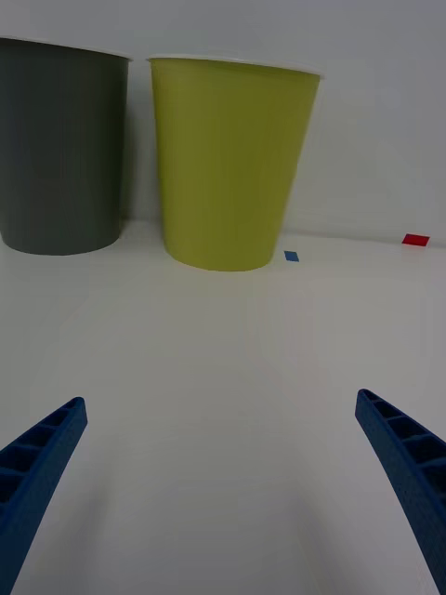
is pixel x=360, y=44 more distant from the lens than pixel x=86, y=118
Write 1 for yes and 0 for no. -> 1
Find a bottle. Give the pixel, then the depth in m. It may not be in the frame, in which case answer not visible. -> not visible
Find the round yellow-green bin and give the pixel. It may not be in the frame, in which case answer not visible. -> x=231, y=167
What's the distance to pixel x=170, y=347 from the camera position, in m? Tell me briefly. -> It's roughly 0.322 meters from the lens.
